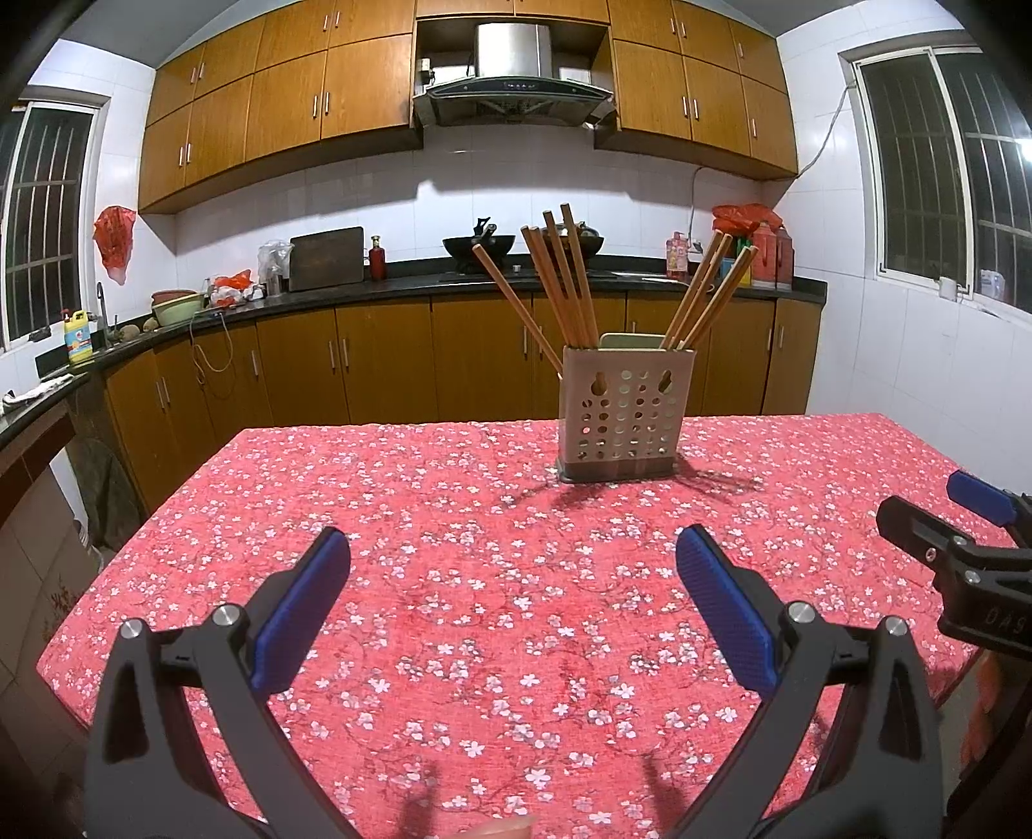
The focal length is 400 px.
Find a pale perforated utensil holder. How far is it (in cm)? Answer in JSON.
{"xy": [621, 400], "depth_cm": 37.8}
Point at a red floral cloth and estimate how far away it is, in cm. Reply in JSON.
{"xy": [514, 648], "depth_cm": 22.4}
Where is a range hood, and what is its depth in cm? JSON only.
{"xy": [514, 86], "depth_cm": 119.2}
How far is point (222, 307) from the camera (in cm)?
154.1
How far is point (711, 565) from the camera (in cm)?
8.8
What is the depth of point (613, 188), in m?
1.78
